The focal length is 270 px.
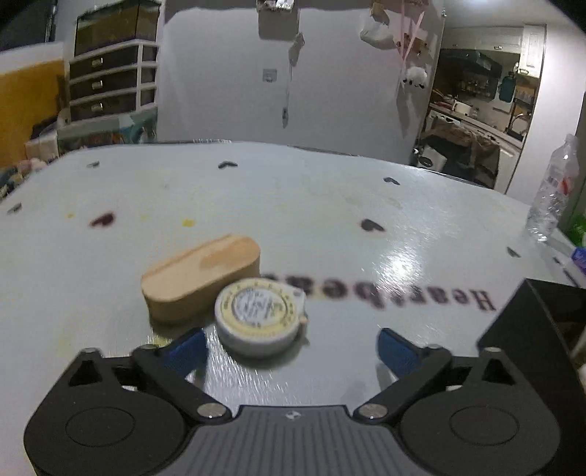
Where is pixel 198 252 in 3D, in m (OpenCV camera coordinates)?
(-0.066, -0.011, 0.183)

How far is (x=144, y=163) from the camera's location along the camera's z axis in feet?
1.20

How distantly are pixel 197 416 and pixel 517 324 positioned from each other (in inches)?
7.42

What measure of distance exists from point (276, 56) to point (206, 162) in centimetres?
79.3

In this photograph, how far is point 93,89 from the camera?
2.089 feet

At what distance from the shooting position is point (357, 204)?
323mm

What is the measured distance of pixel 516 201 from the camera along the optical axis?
0.51 meters

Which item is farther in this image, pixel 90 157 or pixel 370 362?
pixel 90 157

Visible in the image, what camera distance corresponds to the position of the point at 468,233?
1.042ft

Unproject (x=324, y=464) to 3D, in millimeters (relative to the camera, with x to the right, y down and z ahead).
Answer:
(6, 39, 43)

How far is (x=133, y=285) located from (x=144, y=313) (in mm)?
31

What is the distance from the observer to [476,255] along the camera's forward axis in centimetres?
27.8

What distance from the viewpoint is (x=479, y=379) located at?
66 mm

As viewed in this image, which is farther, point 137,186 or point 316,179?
point 316,179

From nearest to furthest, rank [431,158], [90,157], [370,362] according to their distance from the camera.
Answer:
[370,362], [90,157], [431,158]

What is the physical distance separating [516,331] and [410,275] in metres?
0.11

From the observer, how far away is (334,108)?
964mm

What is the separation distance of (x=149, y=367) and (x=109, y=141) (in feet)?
3.24

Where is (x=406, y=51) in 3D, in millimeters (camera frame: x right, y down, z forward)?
(451, -861, 763)

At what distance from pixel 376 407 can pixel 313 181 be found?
336 millimetres

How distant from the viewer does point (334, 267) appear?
0.23 m

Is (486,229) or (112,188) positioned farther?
(486,229)

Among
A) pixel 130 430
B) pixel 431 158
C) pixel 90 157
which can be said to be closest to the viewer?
pixel 130 430
